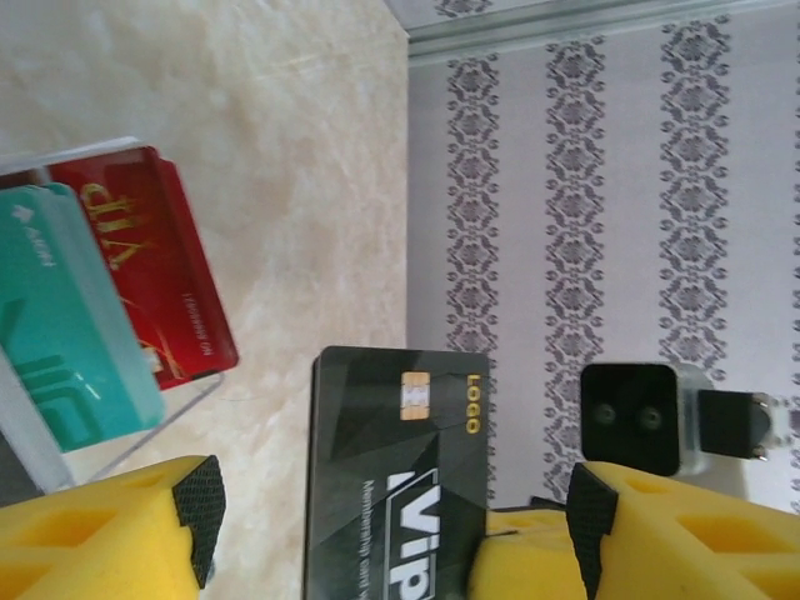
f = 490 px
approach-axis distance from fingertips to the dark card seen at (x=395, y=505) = 1.0 cm
